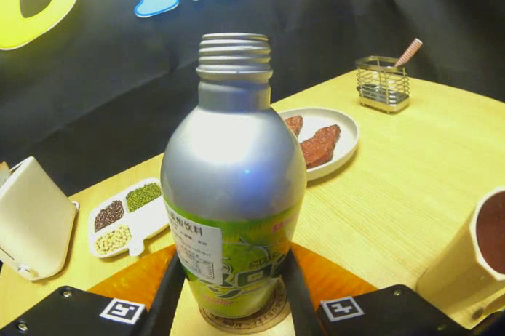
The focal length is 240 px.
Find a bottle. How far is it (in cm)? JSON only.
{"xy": [233, 173], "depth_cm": 7.7}
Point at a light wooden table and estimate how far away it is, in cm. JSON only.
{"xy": [416, 188], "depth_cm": 20.5}
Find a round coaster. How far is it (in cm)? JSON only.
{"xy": [247, 324], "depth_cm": 13.7}
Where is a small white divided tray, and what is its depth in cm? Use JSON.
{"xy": [128, 220], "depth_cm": 30.5}
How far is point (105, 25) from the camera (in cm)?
40.1
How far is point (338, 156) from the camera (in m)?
0.290
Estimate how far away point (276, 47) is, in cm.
57.9
